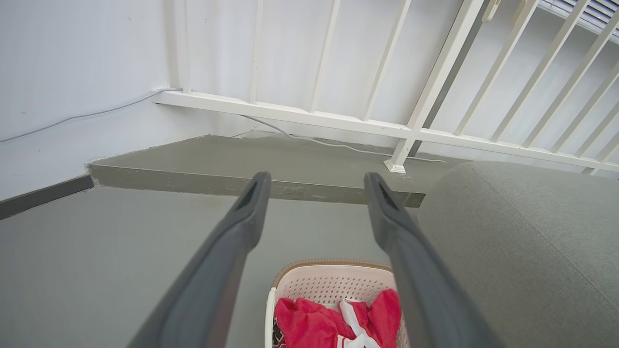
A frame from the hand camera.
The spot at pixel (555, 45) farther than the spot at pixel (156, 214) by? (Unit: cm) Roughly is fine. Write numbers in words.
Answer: Twelve centimetres
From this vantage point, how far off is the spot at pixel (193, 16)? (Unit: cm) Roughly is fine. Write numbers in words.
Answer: Sixty-four centimetres
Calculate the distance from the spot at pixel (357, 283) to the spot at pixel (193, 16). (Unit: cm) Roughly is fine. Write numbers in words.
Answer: Eighty-one centimetres
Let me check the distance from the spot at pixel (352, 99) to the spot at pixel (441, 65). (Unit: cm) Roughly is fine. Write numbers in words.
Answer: Thirty-seven centimetres
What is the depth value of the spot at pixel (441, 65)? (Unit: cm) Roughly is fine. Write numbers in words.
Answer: Seventy-five centimetres
